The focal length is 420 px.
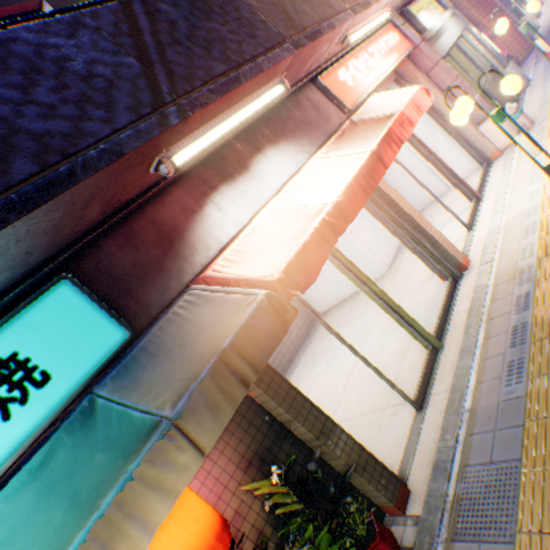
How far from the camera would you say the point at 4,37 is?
9.67ft

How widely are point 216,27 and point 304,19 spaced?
155 centimetres

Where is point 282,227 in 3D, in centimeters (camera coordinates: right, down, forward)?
(10, -54, 456)

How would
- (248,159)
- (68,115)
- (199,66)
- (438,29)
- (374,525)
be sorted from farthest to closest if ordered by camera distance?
(438,29) → (248,159) → (374,525) → (199,66) → (68,115)

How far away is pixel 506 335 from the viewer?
5.14 m

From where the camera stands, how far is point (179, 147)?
3.84 m

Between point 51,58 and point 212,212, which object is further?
point 212,212

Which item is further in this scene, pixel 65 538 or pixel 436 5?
pixel 436 5

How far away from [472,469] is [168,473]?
10.1 ft

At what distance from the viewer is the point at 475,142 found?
9573mm

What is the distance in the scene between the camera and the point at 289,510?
444cm

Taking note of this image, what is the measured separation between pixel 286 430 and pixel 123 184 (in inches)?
119

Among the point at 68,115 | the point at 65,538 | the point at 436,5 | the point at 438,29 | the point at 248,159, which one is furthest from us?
the point at 436,5

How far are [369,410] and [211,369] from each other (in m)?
4.35

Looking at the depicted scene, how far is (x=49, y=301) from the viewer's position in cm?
341

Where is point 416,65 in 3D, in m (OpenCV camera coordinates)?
(3.33, -4.92, 9.23)

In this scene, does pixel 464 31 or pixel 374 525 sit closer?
pixel 374 525

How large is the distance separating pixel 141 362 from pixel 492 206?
23.6ft

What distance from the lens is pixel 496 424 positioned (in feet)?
14.4

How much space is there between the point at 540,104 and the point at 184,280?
33.9 feet

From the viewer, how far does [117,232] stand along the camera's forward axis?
3.97 m

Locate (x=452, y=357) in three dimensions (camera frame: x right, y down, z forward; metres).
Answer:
(2.43, 1.09, 5.80)

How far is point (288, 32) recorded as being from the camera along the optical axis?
479 cm
